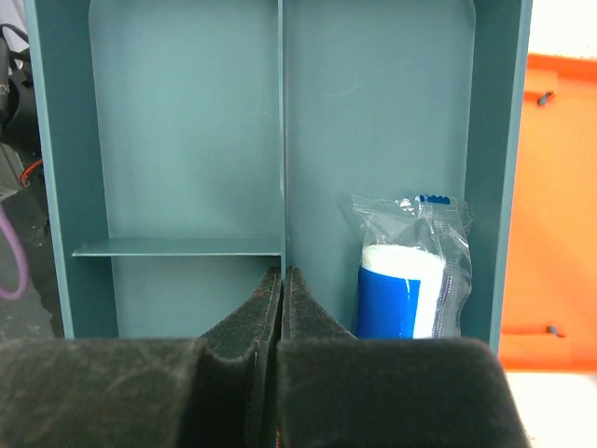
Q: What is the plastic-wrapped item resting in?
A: a divided teal tray
Q: Estimate the camera's range to the point at (528,251). (in m)
A: Along the camera's viewing axis, the point at (528,251) is 0.260 m out.
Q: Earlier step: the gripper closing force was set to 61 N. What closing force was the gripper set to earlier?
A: 61 N
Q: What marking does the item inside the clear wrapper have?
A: a blue band on white
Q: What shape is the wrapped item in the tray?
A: It is roughly cylindrical, like a short roll.
